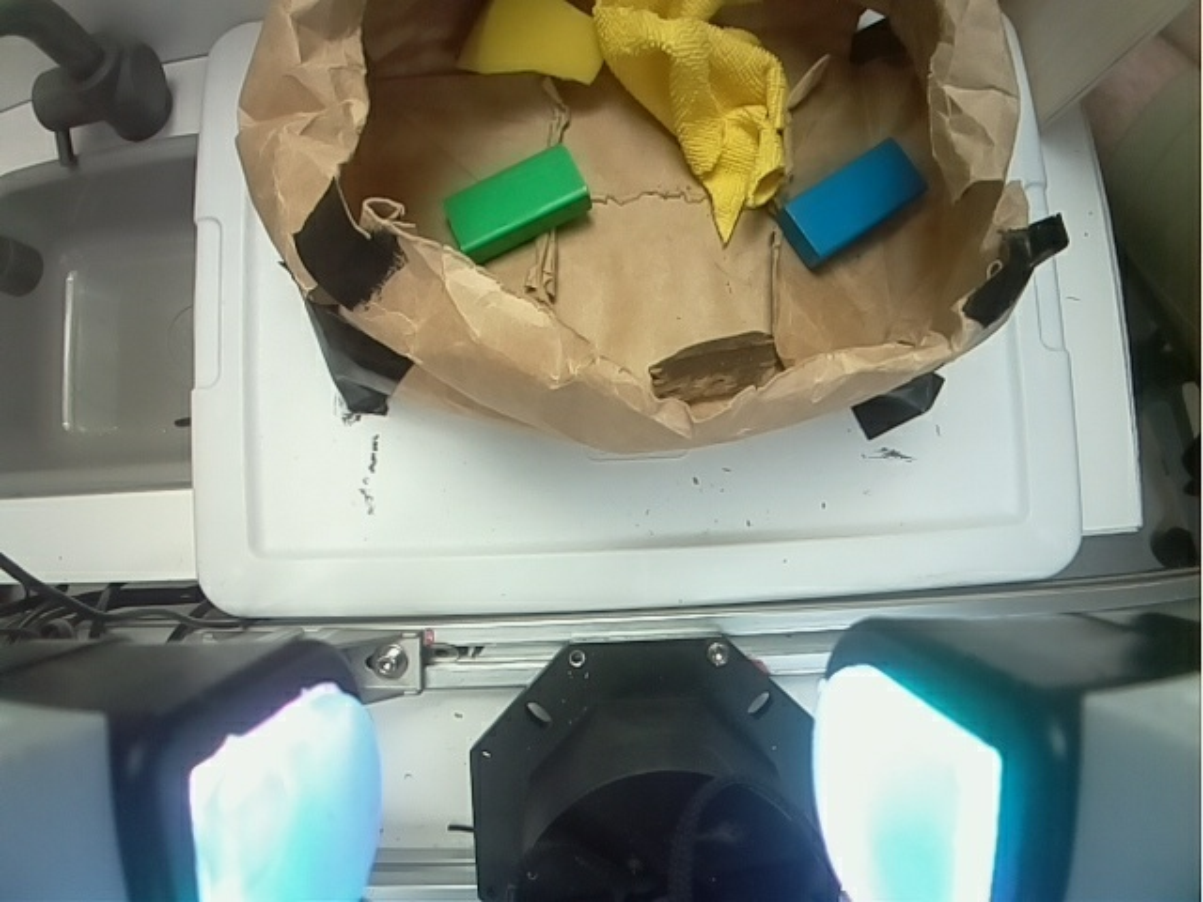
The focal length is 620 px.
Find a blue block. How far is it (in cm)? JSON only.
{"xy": [852, 202], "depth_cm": 26.6}
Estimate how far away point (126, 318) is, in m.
0.325
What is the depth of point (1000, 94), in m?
0.183
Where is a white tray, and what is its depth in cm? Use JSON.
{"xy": [621, 527], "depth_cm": 27.9}
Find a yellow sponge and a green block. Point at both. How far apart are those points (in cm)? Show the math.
Yellow sponge: at (532, 38), depth ≈ 25.5 cm
Green block: at (515, 202), depth ≈ 26.8 cm
Difference in the image plane ≈ 6.7 cm
Depth difference = 26.8 - 25.5 = 1.3 cm
Straight-line distance = √(difference in the image plane² + depth difference²) = √(6.7² + 1.3²) = 6.8 cm
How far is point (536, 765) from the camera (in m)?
0.256
